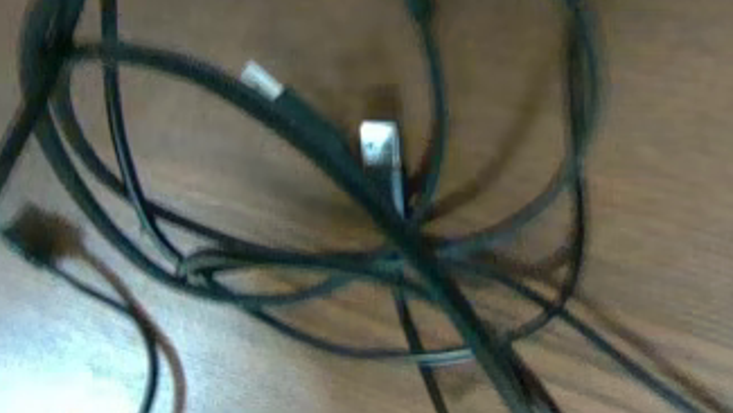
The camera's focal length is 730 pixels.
Using depth, how far is the point at (x=707, y=134) from the point at (x=630, y=310), in centimeters? Leave out the unit. -> 5.5
Using depth, how far is the point at (x=116, y=213) from the point at (x=138, y=308), in centimeters? Leave out the unit. -> 3.7
Using depth, how far is the point at (x=544, y=262) from the point at (x=23, y=244), in centimeters? Leave out the unit. -> 21.0
How much farther from the viewer is the point at (x=23, y=244) than the point at (x=544, y=262), in centimeters? Leave out the unit. -> 9.4
the point at (x=116, y=213) or the point at (x=707, y=134) nearer to camera -> point at (x=707, y=134)
Estimate depth: the point at (x=630, y=310). [centimeters] Leave out the unit. -> 20.6
What's the distance from my viewpoint to the point at (x=138, y=308), in centimeters? Leave out the unit. -> 28.5
